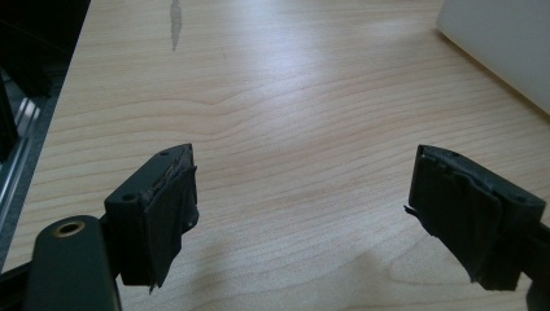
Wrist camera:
The box wall at [498, 44] lies at roughly 194 mm from the camera.
Looking through the camera, the spot at pixel [132, 62] is about 205 mm away.
Measured from the camera, the spot at pixel [331, 110] is 179 mm away.
Measured from the camera, the spot at pixel [110, 22] is 242 mm away.
The spot at pixel [234, 117] lies at roughly 173 mm from the camera.
Comparing the spot at pixel [300, 257] with the spot at pixel [383, 156], the nearer to the camera is the spot at pixel [300, 257].
The spot at pixel [293, 21] is at a depth of 252 mm.
